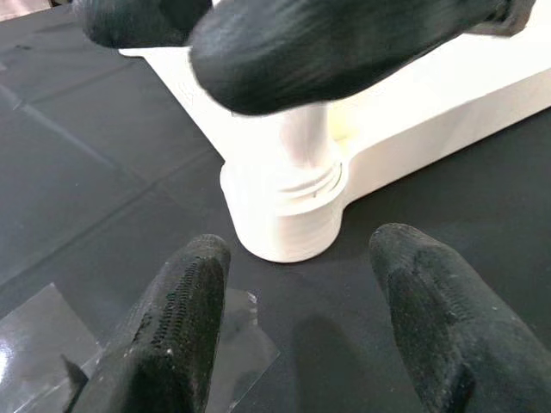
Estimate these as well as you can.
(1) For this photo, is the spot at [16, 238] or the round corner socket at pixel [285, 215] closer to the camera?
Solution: round corner socket at pixel [285, 215]
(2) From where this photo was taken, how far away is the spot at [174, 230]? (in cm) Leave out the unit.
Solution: 19.5
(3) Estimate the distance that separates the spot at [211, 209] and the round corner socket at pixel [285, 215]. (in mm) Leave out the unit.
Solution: 73
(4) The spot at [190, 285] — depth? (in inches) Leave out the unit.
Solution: 2.8
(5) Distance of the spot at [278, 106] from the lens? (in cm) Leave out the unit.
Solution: 6.4
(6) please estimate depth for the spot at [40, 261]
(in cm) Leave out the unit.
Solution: 18.2
